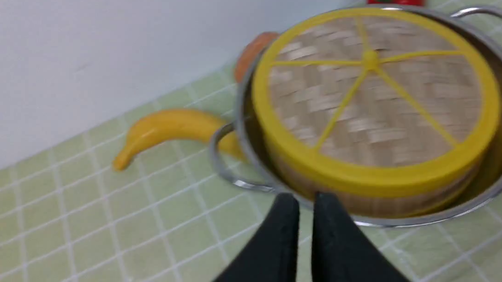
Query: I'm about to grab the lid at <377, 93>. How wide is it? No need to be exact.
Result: ~21 centimeters
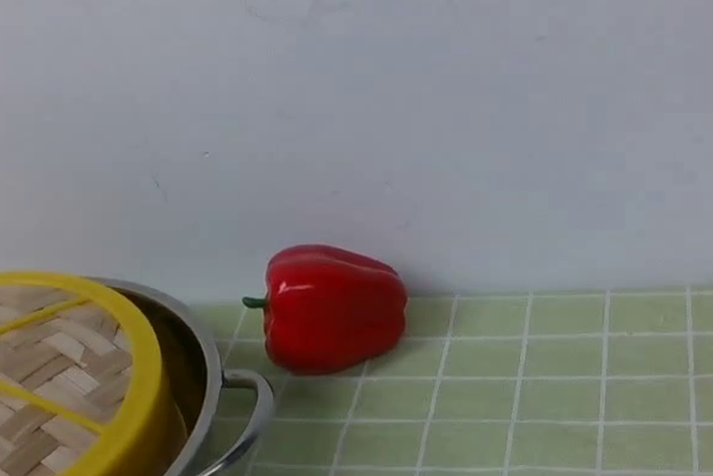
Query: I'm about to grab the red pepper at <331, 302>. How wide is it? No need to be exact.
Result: ~9 centimeters
